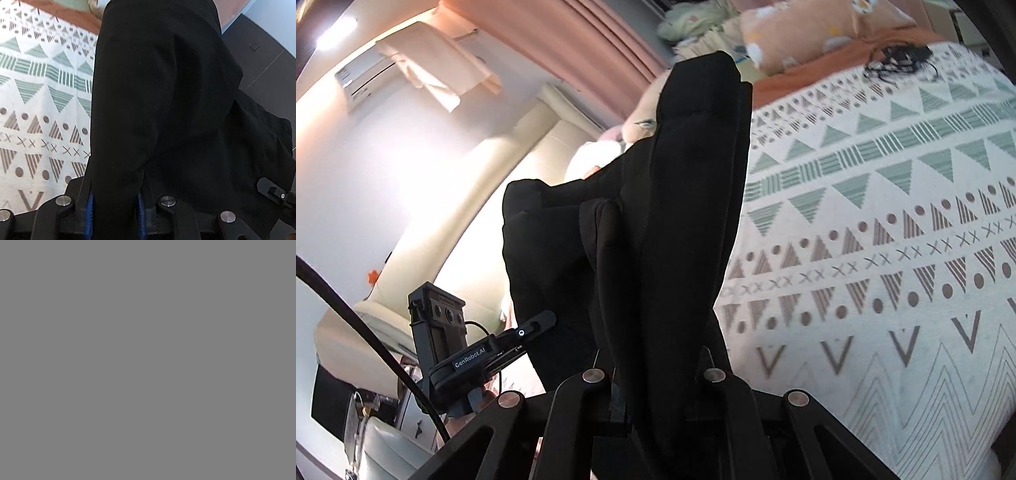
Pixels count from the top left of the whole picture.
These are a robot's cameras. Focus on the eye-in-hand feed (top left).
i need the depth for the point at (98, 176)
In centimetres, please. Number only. 8.8
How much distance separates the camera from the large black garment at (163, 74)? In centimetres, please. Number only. 10.4
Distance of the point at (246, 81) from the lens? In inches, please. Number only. 65.8
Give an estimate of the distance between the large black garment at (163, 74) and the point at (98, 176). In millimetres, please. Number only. 61
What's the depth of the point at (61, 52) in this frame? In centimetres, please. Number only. 52.6
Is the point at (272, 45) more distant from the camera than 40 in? Yes
